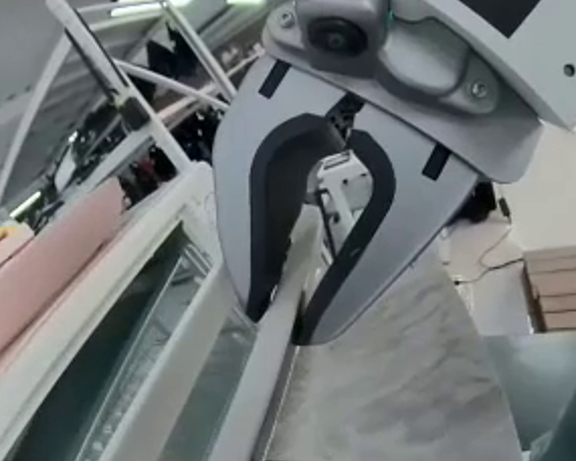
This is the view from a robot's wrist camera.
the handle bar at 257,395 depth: 103 millimetres
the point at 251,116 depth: 124 millimetres
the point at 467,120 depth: 100 millimetres
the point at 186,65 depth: 1477 millimetres
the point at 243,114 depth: 124 millimetres
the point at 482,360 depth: 268 millimetres
